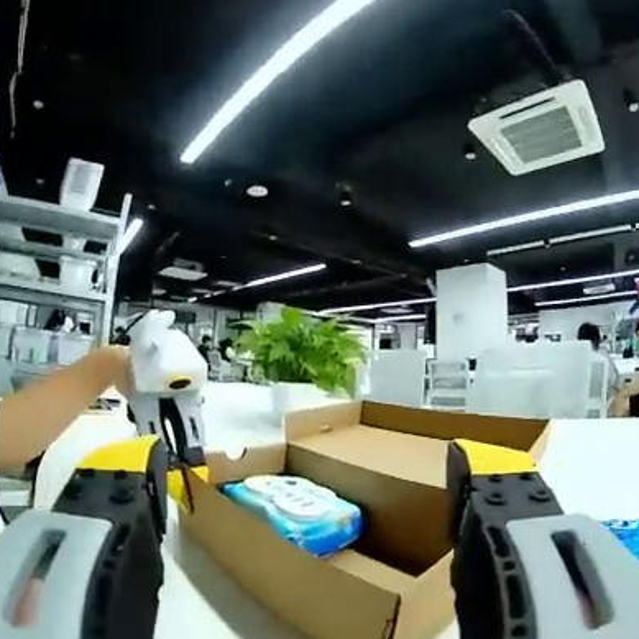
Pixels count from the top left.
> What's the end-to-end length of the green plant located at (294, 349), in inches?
13 in
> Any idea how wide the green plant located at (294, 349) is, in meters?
0.18 m
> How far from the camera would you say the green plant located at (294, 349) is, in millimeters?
901 mm
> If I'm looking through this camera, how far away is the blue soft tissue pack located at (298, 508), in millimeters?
277 mm
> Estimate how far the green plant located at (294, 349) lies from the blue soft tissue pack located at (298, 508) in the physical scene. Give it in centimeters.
63 cm
